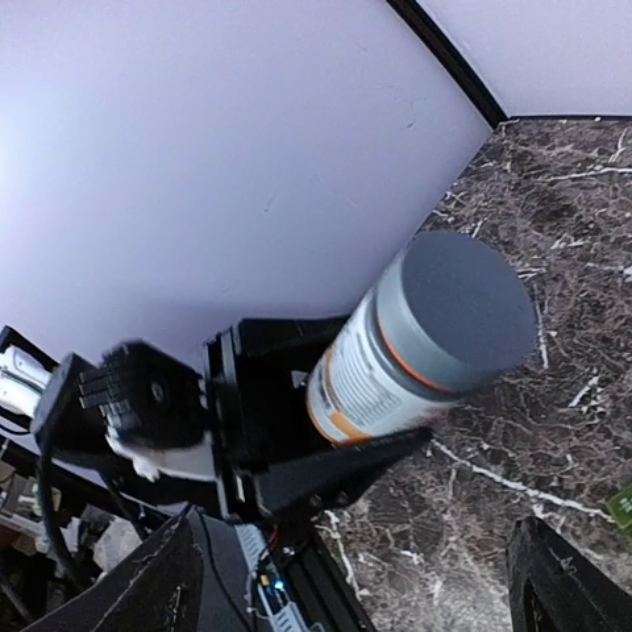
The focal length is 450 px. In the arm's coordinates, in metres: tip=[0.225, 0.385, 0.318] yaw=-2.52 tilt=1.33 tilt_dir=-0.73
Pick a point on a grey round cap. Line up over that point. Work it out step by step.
Grey round cap: at (453, 306)
Going straight down, the gripper lands at: (625, 602)
Offset right in the image ≈ 0.030 m, after correcting for the viewing angle (in raw pixels, the point is left of the landing spot)
Offset up in the image ≈ 0.066 m
Image right, in the arm's axes = (cos(yaw), sin(yaw)) = (cos(-2.52), sin(-2.52)) = (-0.813, -0.582)
Image up, in the arm's axes = (-sin(yaw), cos(yaw)) = (0.582, -0.813)
Move = offset right · image right + offset up · image up = 0.030 · (-0.813, -0.582) + 0.066 · (0.582, -0.813) = (0.014, -0.071) m
Target = tip + move = (0.225, 0.385) + (0.014, -0.071) = (0.239, 0.314) m
Length of the move = √(0.014² + (-0.071)²) = 0.072 m
Lined up to begin with (within 0.02 m)? 0.072 ≥ 0.02, so no
